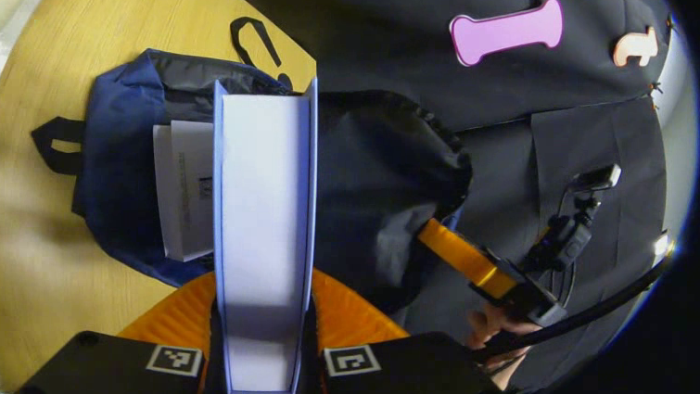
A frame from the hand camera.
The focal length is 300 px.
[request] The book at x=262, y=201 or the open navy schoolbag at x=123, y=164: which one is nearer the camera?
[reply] book
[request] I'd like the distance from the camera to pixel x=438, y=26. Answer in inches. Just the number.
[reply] 18.8
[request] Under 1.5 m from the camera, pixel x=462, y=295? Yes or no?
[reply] yes
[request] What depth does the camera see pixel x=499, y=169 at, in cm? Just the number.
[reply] 88.9
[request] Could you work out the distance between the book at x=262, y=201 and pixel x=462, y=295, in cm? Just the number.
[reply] 88.9
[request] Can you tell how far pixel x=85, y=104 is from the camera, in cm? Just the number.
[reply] 19.6
